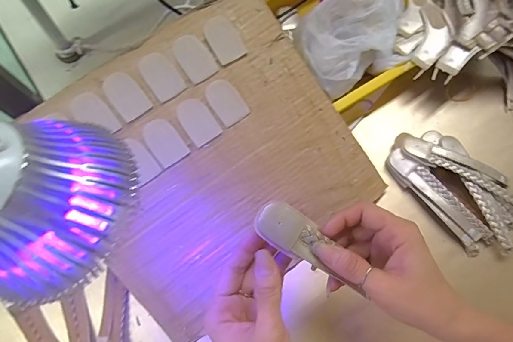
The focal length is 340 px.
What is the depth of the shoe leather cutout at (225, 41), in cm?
36.8
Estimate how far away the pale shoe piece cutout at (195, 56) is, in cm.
36.1
